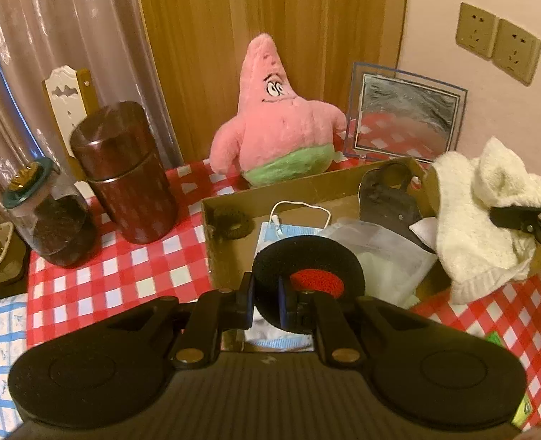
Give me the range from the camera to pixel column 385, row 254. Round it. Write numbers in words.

Twenty-nine centimetres

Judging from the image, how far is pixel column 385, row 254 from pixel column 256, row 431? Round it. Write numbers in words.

Twenty-nine centimetres

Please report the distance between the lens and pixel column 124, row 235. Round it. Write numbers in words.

Thirty-eight centimetres

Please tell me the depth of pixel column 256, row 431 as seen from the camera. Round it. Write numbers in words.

Four centimetres

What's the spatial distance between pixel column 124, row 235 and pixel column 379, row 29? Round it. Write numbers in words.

Sixty-two centimetres

